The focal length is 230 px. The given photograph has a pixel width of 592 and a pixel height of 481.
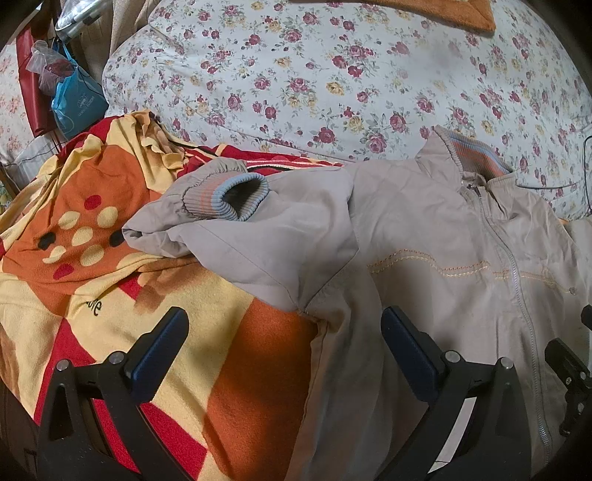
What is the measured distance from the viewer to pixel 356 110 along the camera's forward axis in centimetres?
27.5

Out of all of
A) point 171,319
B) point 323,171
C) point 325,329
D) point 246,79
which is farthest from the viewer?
point 246,79

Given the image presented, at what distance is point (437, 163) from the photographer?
234 millimetres

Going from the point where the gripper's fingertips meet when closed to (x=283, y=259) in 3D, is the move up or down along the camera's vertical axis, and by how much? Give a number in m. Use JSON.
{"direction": "up", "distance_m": 0.024}

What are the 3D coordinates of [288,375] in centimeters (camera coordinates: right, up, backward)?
(0.2, -8.3, -12.4)

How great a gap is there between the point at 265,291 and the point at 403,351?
0.274ft

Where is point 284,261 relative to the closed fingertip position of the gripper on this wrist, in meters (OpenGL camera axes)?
(0.000, 0.024, -0.002)

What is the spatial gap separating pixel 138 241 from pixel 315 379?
0.203 m

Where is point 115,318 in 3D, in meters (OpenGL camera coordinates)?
(-0.162, -0.073, -0.165)

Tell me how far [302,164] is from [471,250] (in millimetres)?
256

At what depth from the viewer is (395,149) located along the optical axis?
0.281 m

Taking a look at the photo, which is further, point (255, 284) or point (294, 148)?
point (294, 148)

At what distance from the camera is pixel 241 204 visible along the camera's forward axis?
0.190 m

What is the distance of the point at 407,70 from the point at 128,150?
1.520 ft

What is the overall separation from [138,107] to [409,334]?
601 millimetres

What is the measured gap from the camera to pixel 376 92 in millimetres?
258

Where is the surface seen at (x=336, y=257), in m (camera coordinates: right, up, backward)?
(0.031, -0.009, -0.133)

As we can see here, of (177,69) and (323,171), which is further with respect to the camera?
(177,69)

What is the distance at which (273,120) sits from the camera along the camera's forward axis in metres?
0.315

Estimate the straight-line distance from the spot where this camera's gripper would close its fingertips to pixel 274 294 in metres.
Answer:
0.007

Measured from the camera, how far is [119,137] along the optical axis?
292 mm

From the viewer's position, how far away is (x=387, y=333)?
9.3cm

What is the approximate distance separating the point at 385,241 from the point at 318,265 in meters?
0.066

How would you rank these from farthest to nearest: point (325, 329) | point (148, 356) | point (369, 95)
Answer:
point (369, 95) > point (325, 329) > point (148, 356)

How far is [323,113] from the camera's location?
0.291 metres

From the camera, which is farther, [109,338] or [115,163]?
[115,163]

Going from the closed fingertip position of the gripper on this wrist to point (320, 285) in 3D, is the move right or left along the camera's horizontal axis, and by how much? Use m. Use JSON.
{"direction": "right", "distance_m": 0.021}
